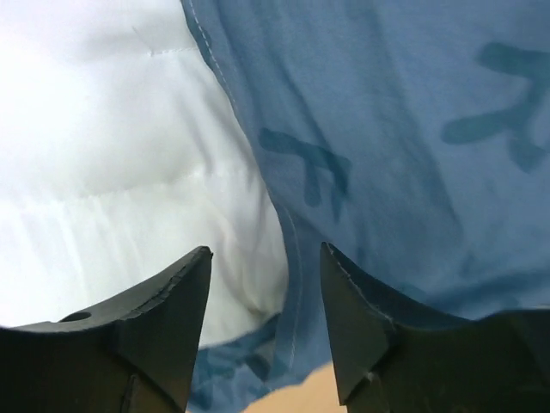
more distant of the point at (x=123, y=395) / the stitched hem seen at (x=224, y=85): The stitched hem seen at (x=224, y=85).
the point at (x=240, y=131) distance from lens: 0.16 metres.
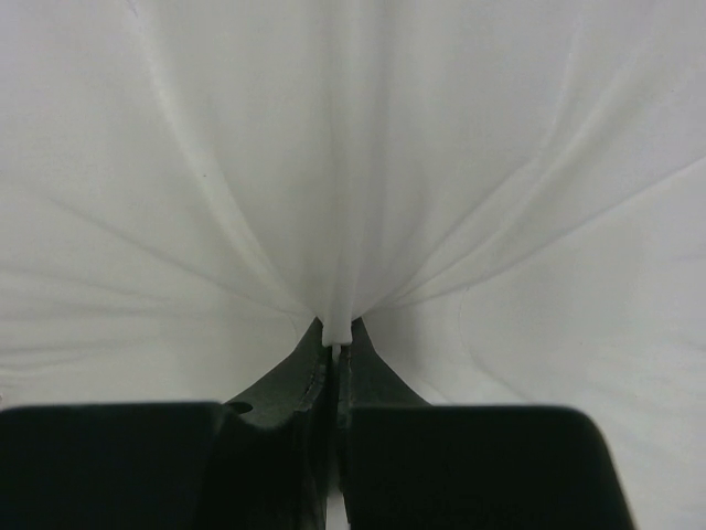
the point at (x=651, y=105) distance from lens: 0.14 metres.
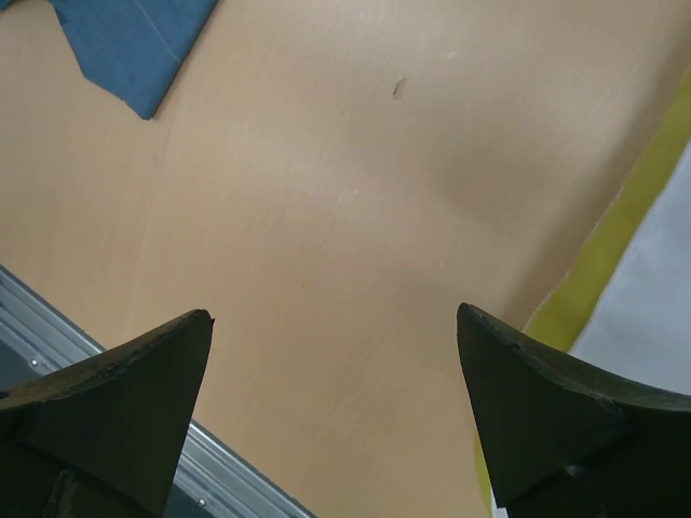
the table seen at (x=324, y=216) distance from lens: 0.28 metres.
